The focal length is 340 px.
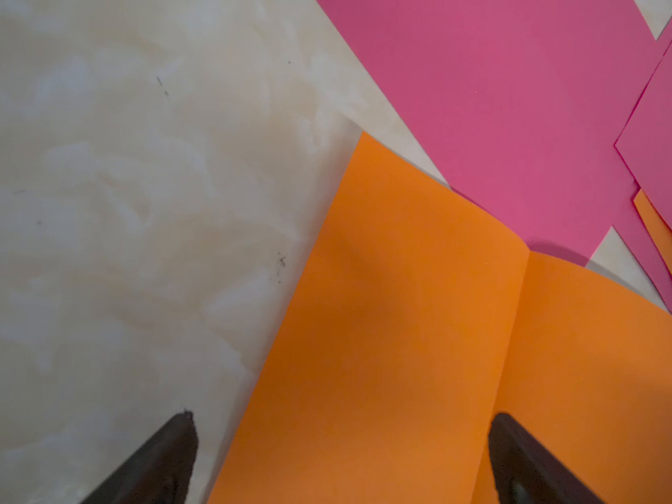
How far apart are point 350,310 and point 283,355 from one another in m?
0.03

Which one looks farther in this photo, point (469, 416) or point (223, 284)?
point (469, 416)

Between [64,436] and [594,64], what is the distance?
29.8 centimetres

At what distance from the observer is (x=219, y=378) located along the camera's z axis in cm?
11.3

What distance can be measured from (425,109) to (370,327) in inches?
3.69

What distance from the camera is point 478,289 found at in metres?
0.14

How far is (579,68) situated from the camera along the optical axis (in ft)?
0.63

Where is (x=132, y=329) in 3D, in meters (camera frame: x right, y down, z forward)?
(-0.063, 0.022, 0.106)

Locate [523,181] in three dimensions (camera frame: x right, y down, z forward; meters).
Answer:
(0.095, -0.034, 0.168)

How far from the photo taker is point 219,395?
113mm

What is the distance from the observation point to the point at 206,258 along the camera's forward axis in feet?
0.38

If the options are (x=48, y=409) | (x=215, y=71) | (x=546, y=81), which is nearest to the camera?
(x=48, y=409)

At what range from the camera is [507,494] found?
0.09 metres

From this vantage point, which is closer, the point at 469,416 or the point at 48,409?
the point at 48,409

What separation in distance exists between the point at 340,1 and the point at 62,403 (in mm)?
166

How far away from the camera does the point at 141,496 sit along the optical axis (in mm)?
74

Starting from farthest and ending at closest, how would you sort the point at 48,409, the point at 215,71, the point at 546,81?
the point at 546,81 > the point at 215,71 > the point at 48,409

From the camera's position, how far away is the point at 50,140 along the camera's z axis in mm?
102

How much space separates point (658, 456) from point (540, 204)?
5.01 inches

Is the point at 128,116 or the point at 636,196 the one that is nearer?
the point at 128,116

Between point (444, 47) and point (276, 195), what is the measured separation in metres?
0.11

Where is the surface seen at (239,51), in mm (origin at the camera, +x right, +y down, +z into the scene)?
(-35, -69, 124)

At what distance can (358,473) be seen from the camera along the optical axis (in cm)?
12.2
